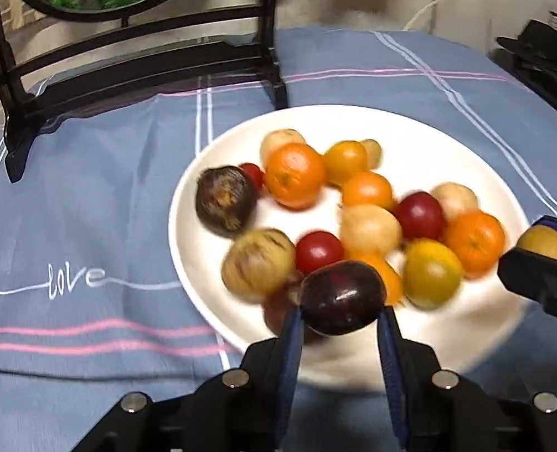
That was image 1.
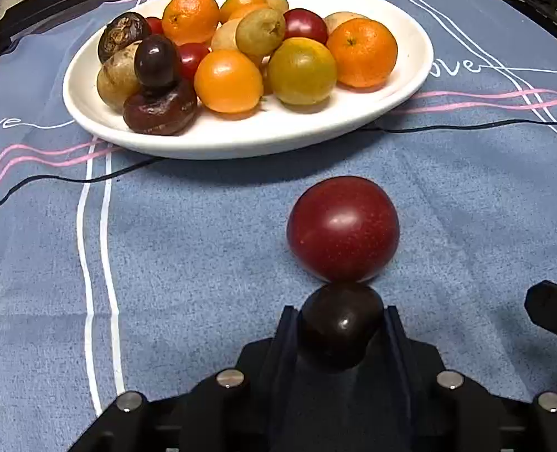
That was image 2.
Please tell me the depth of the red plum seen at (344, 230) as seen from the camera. 11.3 cm
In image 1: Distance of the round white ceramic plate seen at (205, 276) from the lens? 19.8 cm
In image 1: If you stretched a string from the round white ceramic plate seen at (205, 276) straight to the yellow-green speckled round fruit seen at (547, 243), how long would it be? 17.5 cm
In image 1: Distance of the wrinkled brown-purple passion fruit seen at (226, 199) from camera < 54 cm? yep
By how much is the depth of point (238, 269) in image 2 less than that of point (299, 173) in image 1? 9.0 cm
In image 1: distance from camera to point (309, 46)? 47.9 cm
